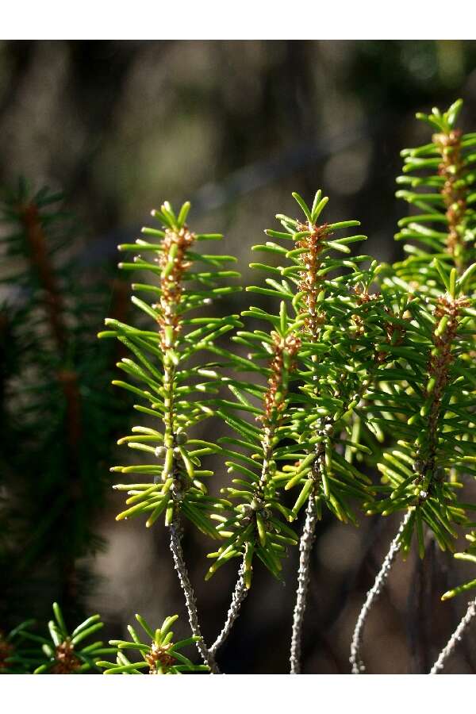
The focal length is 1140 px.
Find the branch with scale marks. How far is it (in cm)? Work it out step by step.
Position in the image: (374, 596)
Edges: (353, 673), (408, 510)
Size in the image = √((408 − 353)² + (673 − 510)²) = 172 px
True size ≈ 3.0 cm
Distance from the camera = focal length × true size ÷ size in the image = 1140 × 3.0 ÷ 172 = 19.9 cm
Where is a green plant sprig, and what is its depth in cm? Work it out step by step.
Position in the image: (173, 370)
Edges: (168, 523), (185, 204)
Size in the image = √((185 − 168)² + (523 − 204)²) = 319 px
True size ≈ 5.2 cm
Distance from the camera = focal length × true size ÷ size in the image = 1140 × 5.2 ÷ 319 = 18.6 cm
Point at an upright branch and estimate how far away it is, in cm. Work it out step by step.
Position in the image: (323, 377)
Edges: (299, 670), (319, 190)
Size in the image = √((319 − 299)² + (670 − 190)²) = 480 px
True size ≈ 8.1 cm
Distance from the camera = focal length × true size ÷ size in the image = 1140 × 8.1 ÷ 480 = 19.2 cm
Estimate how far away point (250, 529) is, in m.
0.19
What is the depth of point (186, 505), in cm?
18.9
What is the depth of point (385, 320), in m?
0.19
